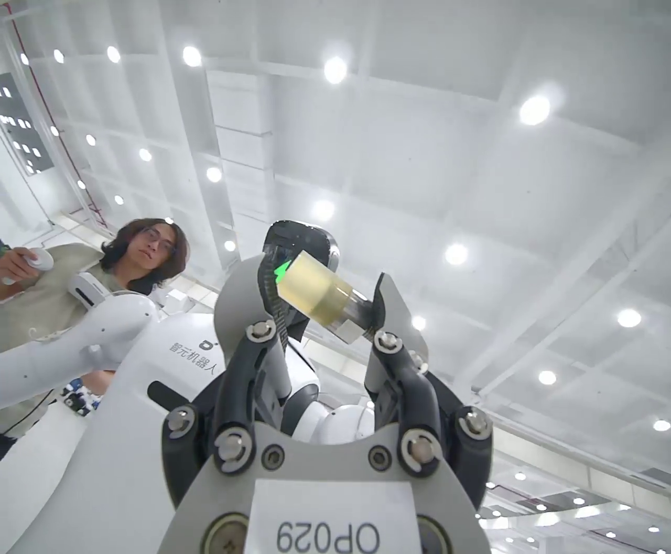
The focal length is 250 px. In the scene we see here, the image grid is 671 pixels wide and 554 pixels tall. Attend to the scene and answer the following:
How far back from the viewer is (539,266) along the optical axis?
2.273 metres

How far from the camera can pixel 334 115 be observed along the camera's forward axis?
237.9cm

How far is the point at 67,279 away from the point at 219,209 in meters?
3.634

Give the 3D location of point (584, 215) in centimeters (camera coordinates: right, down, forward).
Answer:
(209.0, -53.8, 188.4)

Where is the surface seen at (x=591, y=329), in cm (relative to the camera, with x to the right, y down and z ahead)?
(272.6, 48.5, 238.8)

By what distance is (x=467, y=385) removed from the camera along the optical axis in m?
3.632

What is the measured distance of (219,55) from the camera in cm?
249.2

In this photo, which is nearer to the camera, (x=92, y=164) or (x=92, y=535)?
(x=92, y=535)

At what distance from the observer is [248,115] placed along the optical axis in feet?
9.050

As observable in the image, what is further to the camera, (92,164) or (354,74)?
(92,164)

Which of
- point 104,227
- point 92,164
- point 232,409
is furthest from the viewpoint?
point 104,227

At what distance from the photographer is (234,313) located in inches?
3.78

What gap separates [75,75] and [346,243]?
4.829m

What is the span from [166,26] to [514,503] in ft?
28.407

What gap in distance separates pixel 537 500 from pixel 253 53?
744.2cm

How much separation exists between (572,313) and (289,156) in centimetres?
344.6

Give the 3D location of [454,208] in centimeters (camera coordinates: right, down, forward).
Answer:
(121.8, -70.3, 234.3)

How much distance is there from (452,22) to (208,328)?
8.305 feet

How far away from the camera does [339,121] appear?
7.825 ft

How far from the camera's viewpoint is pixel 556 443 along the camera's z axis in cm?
329.6

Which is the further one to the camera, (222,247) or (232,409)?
(222,247)

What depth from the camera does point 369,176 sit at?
2.564m

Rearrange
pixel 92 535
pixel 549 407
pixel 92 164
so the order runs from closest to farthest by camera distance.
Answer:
pixel 92 535
pixel 549 407
pixel 92 164
